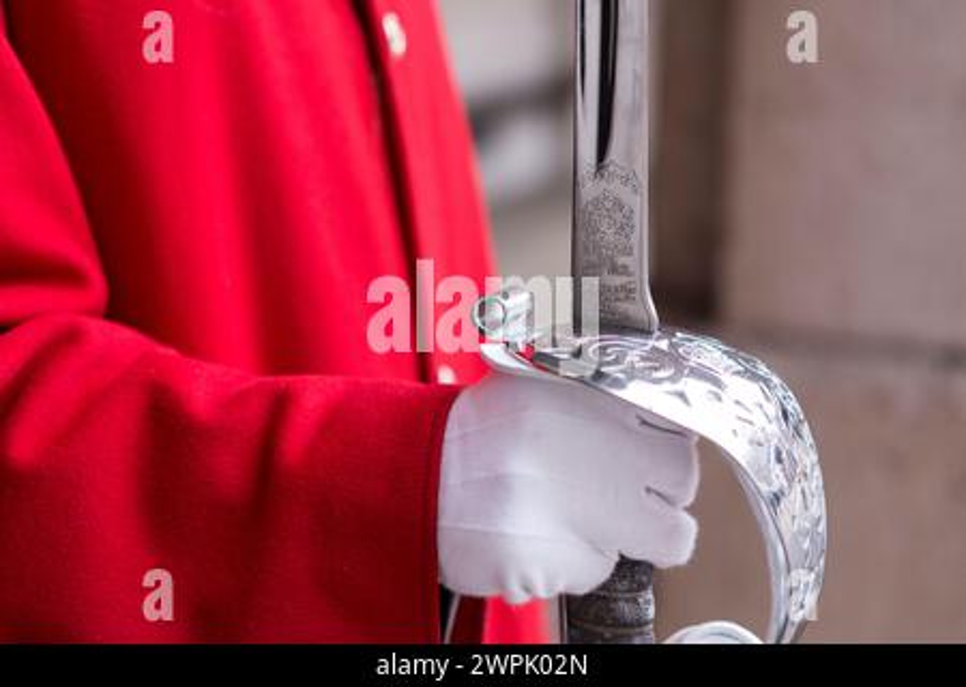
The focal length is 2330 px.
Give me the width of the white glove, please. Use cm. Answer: ~10.3 cm
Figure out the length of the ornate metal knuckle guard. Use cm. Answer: ~15.4 cm
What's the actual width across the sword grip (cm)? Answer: ~2.7 cm
